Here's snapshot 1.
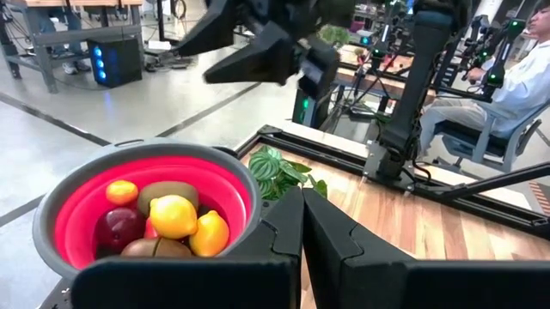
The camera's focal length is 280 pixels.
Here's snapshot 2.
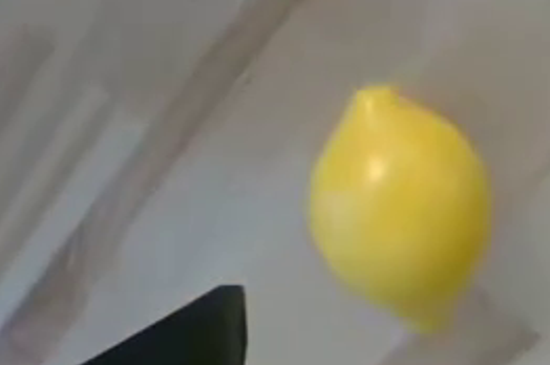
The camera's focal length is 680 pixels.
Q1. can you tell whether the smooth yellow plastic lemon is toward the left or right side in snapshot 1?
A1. left

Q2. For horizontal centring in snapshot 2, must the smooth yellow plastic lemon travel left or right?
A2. left

